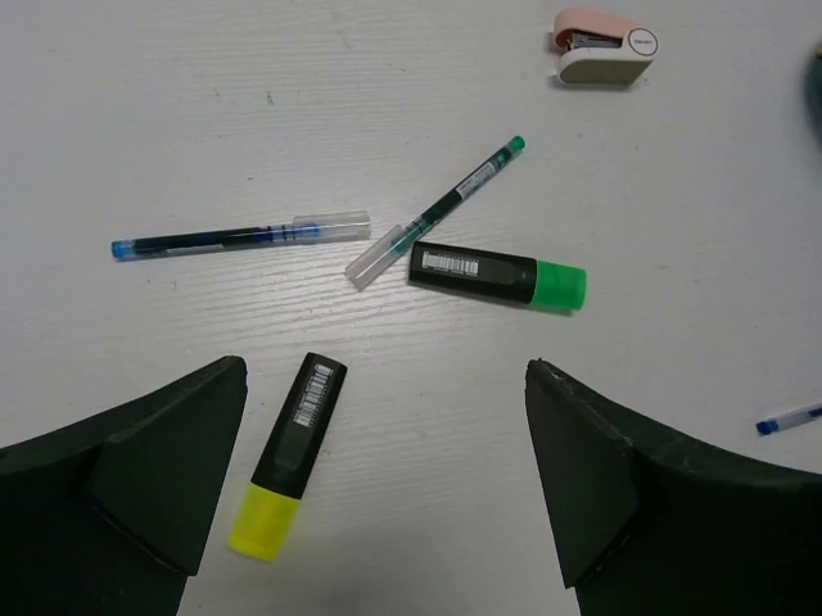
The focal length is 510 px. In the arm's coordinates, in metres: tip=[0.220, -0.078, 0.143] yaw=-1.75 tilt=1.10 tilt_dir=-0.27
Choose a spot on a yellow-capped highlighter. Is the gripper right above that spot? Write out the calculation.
Yellow-capped highlighter: pixel (289, 449)
Where the gripper would land: (349, 392)
Offset right in the picture ≈ -0.030 m
Offset up in the picture ≈ -0.031 m
Picture right, in the arm's axes = (cos(yaw), sin(yaw)) = (cos(-1.75), sin(-1.75)) = (-0.178, -0.984)
Picture up, in the arm's axes = (-sin(yaw), cos(yaw)) = (0.984, -0.178)
Move = offset right × picture right + offset up × picture up = -0.030 × (-0.178, -0.984) + (-0.031) × (0.984, -0.178) = (-0.025, 0.035) m
New position = tip + move = (0.220, -0.078) + (-0.025, 0.035) = (0.195, -0.043) m
Length of the move = √((-0.025)² + 0.035²) = 0.043 m
Lined up (within 0.02 m)? 0.043 ≥ 0.02, so no
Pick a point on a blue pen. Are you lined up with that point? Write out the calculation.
Blue pen: pixel (238, 236)
Where the gripper would land: (349, 392)
Offset right in the picture ≈ -0.064 m
Offset up in the picture ≈ 0.084 m
Picture right, in the arm's axes = (cos(yaw), sin(yaw)) = (cos(-1.75), sin(-1.75)) = (-0.178, -0.984)
Picture up, in the arm's axes = (-sin(yaw), cos(yaw)) = (0.984, -0.178)
Move = offset right × picture right + offset up × picture up = -0.064 × (-0.178, -0.984) + 0.084 × (0.984, -0.178) = (0.094, 0.048) m
New position = tip + move = (0.220, -0.078) + (0.094, 0.048) = (0.314, -0.030) m
Length of the move = √(0.094² + 0.048²) = 0.106 m
Lined up (within 0.02 m)? 0.106 ≥ 0.02, so no
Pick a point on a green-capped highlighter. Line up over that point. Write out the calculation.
Green-capped highlighter: pixel (497, 275)
Where the gripper would land: (349, 392)
Offset right in the picture ≈ 0.082 m
Offset up in the picture ≈ 0.067 m
Picture right, in the arm's axes = (cos(yaw), sin(yaw)) = (cos(-1.75), sin(-1.75)) = (-0.178, -0.984)
Picture up, in the arm's axes = (-sin(yaw), cos(yaw)) = (0.984, -0.178)
Move = offset right × picture right + offset up × picture up = 0.082 × (-0.178, -0.984) + 0.067 × (0.984, -0.178) = (0.051, -0.093) m
New position = tip + move = (0.220, -0.078) + (0.051, -0.093) = (0.271, -0.171) m
Length of the move = √(0.051² + (-0.093)²) = 0.106 m
Lined up before the move (within 0.02 m)? 0.106 ≥ 0.02, so no
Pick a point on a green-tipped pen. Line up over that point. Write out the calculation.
Green-tipped pen: pixel (443, 212)
Where the gripper would land: (349, 392)
Offset right in the picture ≈ 0.053 m
Offset up in the picture ≈ 0.106 m
Picture right, in the arm's axes = (cos(yaw), sin(yaw)) = (cos(-1.75), sin(-1.75)) = (-0.178, -0.984)
Picture up, in the arm's axes = (-sin(yaw), cos(yaw)) = (0.984, -0.178)
Move = offset right × picture right + offset up × picture up = 0.053 × (-0.178, -0.984) + 0.106 × (0.984, -0.178) = (0.095, -0.071) m
New position = tip + move = (0.220, -0.078) + (0.095, -0.071) = (0.315, -0.149) m
Length of the move = √(0.095² + (-0.071)²) = 0.119 m
Lined up before the move (within 0.02 m)? 0.119 ≥ 0.02, so no
